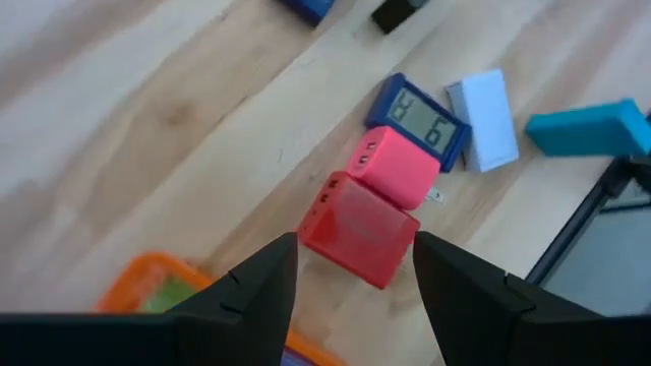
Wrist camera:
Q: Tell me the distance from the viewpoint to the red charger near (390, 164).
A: approximately 17.2 centimeters
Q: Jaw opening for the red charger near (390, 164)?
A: approximately 3.2 centimeters
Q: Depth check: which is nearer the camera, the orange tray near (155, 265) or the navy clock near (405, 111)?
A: the orange tray
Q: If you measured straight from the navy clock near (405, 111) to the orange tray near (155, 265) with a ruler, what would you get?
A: approximately 15.9 centimeters
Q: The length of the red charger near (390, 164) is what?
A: approximately 4.6 centimeters
